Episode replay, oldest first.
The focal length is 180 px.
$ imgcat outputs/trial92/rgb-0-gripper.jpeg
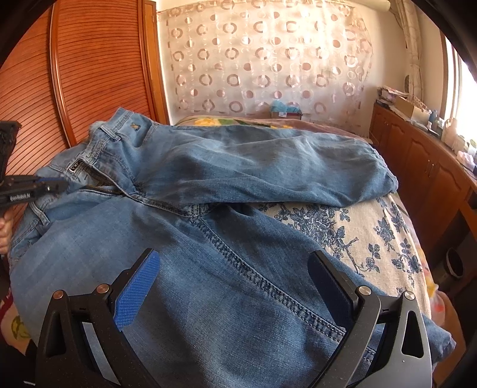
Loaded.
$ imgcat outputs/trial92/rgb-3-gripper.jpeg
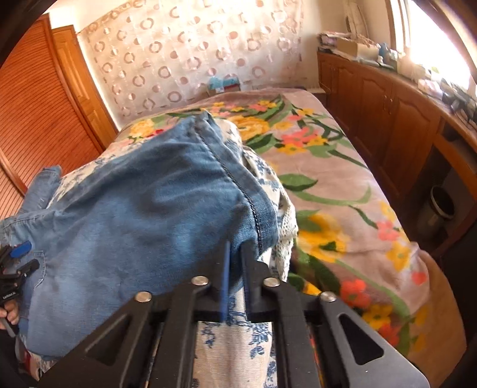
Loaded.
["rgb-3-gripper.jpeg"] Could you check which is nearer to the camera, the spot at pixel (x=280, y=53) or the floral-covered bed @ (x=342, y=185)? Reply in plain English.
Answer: Of the spot at pixel (x=280, y=53) and the floral-covered bed @ (x=342, y=185), the one in front from the camera's view is the floral-covered bed @ (x=342, y=185).
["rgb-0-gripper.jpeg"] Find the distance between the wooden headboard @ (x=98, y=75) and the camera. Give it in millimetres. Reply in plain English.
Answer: From the lens, the wooden headboard @ (x=98, y=75) is about 634 mm away.
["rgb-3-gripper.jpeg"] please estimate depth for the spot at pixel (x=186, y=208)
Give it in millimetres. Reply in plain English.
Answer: Seen from the camera, the spot at pixel (x=186, y=208) lies at a depth of 152 mm.
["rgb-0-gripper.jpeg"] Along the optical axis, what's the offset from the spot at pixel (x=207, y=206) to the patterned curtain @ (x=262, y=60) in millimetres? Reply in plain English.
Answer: Relative to the camera, the patterned curtain @ (x=262, y=60) is deeper than the spot at pixel (x=207, y=206) by 1306 mm.
